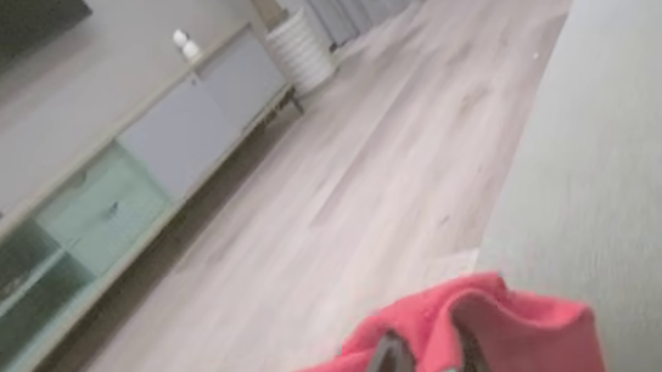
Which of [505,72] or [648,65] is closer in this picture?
[648,65]

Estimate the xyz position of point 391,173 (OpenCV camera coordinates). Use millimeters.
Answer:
(185, -38, 1862)

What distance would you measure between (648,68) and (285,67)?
9.052 ft

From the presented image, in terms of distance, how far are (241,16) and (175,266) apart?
172.8 cm

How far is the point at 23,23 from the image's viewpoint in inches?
102.43

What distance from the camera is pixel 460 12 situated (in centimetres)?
298.9

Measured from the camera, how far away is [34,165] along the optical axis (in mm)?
2544

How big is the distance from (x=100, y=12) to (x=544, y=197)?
2.805 m

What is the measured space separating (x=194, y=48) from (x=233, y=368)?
2183mm

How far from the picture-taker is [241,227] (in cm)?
231.6

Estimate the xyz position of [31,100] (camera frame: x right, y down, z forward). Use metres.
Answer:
(-1.159, -0.317, 2.618)

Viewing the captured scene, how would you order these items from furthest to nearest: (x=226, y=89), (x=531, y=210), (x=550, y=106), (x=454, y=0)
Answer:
(x=454, y=0), (x=226, y=89), (x=550, y=106), (x=531, y=210)

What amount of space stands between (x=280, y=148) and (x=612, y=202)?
2478mm

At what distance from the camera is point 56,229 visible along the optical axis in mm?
2171

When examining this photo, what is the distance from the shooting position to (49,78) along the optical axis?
270.0cm

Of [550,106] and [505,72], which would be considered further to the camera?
[505,72]

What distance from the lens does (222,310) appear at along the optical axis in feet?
5.883

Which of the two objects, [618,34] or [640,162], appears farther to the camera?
[618,34]

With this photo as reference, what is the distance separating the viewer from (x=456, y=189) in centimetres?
151.0

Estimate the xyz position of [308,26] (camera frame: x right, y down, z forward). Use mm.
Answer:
(-105, -846, 3491)

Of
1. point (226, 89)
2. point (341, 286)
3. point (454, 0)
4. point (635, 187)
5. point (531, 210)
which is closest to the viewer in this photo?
point (635, 187)

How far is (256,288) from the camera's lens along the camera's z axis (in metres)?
1.778

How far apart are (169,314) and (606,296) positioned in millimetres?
1829
